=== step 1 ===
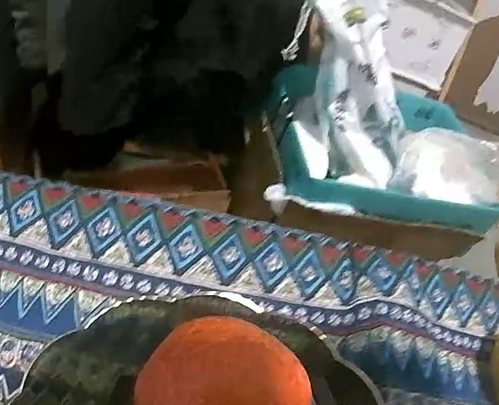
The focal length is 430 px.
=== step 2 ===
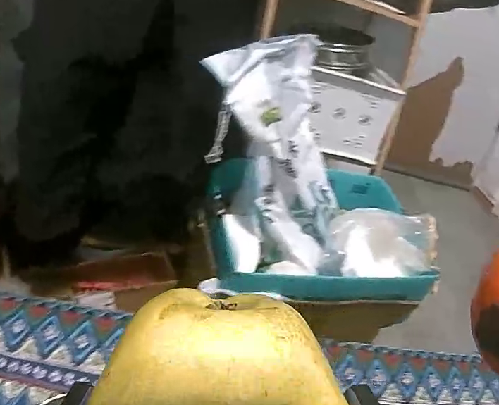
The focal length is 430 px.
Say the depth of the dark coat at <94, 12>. roughly 18 inches
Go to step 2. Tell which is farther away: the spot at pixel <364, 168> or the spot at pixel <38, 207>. the spot at pixel <364, 168>
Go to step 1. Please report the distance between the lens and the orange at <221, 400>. roughly 3 inches
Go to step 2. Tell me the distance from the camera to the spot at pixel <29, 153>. roughly 20 inches
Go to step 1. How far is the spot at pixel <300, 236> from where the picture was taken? roughly 15 inches
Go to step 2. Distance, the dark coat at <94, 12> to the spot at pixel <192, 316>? roughly 18 inches
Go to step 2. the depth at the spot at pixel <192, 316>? roughly 4 inches
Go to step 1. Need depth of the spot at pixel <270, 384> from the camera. roughly 4 inches
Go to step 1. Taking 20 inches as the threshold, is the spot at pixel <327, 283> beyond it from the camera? no
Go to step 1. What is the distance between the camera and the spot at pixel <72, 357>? roughly 11 inches
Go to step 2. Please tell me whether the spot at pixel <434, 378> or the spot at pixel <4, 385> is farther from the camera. the spot at pixel <434, 378>
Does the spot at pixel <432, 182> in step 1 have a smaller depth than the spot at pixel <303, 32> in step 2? yes
